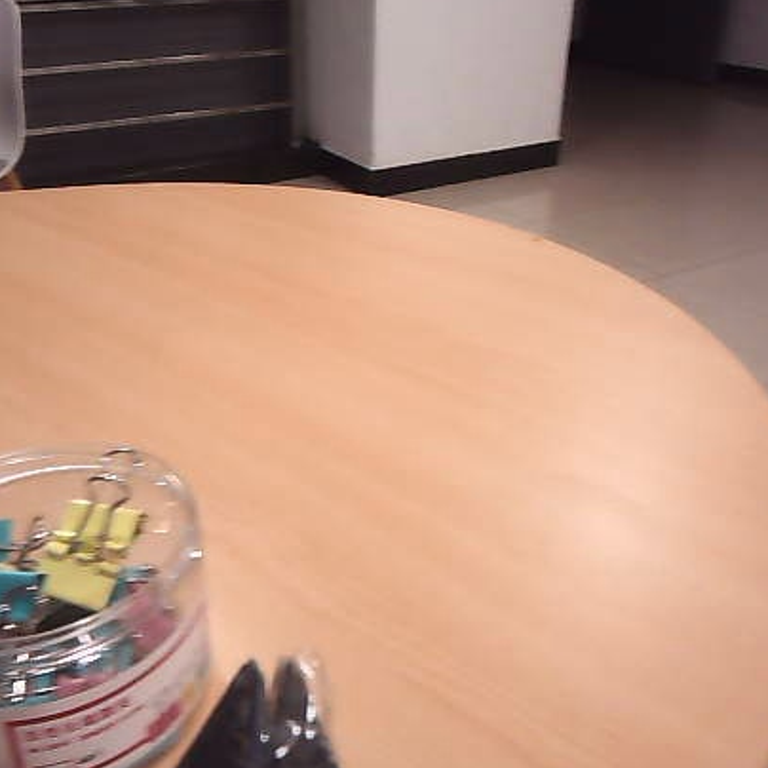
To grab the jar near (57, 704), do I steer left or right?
left
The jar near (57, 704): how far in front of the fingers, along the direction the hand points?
approximately 9.4 centimeters
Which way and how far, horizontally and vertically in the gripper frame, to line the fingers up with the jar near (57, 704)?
left by 7.4 centimeters, then down by 13.5 centimeters
